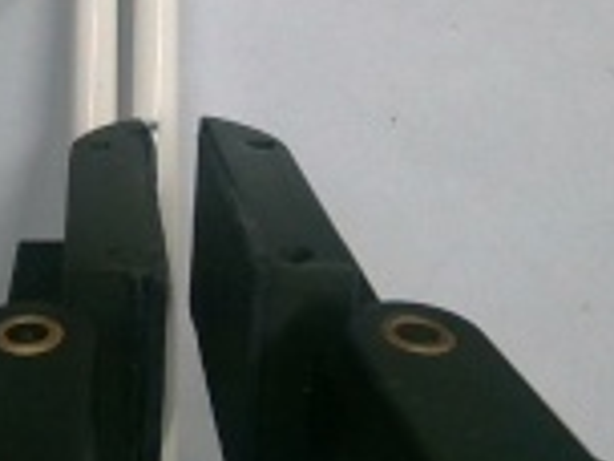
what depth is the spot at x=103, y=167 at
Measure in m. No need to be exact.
roughly 0.09 m
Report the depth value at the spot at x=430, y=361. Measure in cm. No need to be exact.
roughly 7 cm
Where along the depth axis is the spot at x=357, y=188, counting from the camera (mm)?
roughly 143 mm
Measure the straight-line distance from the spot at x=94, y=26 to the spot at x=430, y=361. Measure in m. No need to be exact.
roughly 0.08 m
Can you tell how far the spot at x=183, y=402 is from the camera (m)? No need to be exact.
roughly 0.11 m
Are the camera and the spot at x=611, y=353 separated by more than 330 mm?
no
